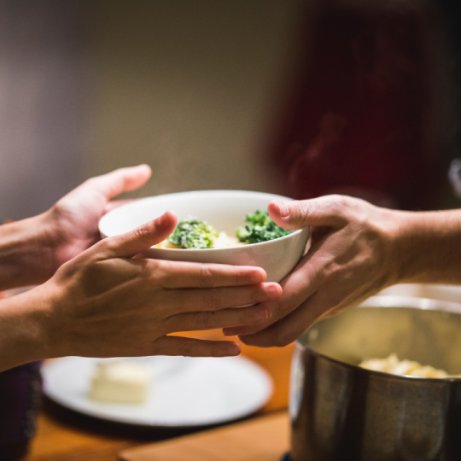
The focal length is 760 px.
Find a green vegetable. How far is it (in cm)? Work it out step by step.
Location: (259, 229)
Edges: (236, 230), (292, 230)
Size in pixels = 292 - 236 = 56 px
Real size ~ 4.2 cm
Depth = focal length * real size / size in pixels = 760 * 4.2 / 56 = 57.0 cm
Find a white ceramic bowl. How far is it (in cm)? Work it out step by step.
Location: (220, 219)
Edges: (107, 212), (306, 245)
Size in pixels = sqrt((306 - 107)**2 + (245 - 212)**2) = 202 px
Real size ~ 15.8 cm
Depth = focal length * real size / size in pixels = 760 * 15.8 / 202 = 59.4 cm
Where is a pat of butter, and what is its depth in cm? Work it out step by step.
Location: (120, 382)
Edges: (91, 384), (149, 380)
Size in pixels = sqrt((149 - 91)**2 + (384 - 380)**2) = 58 px
Real size ~ 5.5 cm
Depth = focal length * real size / size in pixels = 760 * 5.5 / 58 = 72.1 cm
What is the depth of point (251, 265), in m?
0.506
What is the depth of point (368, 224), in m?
0.560
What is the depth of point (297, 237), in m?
0.532
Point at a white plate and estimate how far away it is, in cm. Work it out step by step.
Location: (168, 390)
Edges: (43, 388), (271, 392)
Size in pixels = sqrt((271 - 43)**2 + (392 - 388)**2) = 228 px
Real size ~ 22.5 cm
Depth = focal length * real size / size in pixels = 760 * 22.5 / 228 = 75.0 cm
